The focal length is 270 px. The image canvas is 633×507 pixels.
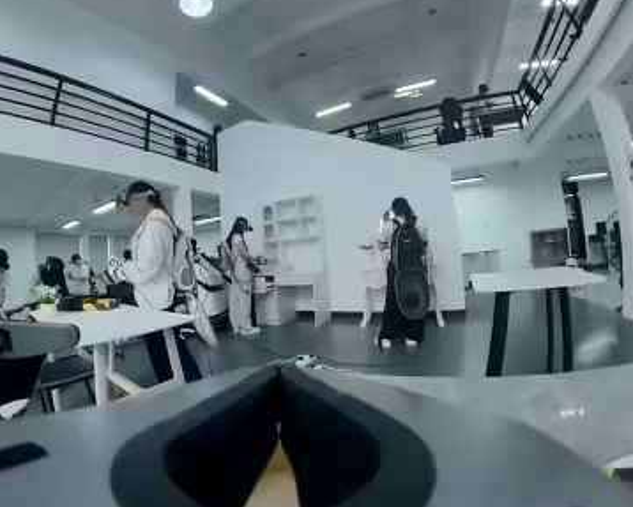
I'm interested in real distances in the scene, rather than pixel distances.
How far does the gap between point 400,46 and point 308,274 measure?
19.225ft

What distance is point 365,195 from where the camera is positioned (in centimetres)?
364.3

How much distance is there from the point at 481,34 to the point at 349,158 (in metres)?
4.529

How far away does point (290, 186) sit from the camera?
13.254 ft

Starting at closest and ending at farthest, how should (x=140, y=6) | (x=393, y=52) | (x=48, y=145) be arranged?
(x=48, y=145)
(x=140, y=6)
(x=393, y=52)

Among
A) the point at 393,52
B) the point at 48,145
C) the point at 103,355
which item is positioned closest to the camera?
the point at 103,355

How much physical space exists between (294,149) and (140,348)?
3560mm

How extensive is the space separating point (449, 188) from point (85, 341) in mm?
3758

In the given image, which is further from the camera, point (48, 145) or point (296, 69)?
point (296, 69)

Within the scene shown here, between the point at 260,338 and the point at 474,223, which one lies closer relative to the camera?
the point at 260,338

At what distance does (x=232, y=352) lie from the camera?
2.649 m

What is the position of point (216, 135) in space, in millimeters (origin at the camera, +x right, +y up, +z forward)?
(-1897, 2299, 4620)

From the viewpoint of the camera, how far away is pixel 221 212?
453.7 cm

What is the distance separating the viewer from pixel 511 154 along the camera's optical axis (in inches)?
159.36

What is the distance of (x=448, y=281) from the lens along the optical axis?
10.726 ft

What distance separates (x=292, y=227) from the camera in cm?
400.6

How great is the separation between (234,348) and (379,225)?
2.402m

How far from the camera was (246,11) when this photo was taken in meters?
4.008

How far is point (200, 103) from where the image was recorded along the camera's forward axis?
583.8cm

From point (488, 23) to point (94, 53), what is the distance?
711.4cm

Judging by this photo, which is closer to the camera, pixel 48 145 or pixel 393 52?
pixel 48 145

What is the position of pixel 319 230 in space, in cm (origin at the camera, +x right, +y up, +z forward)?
(4.2, 33.1, 385.0)

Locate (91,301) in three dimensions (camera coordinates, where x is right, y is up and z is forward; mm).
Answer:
(-1342, -311, 1265)
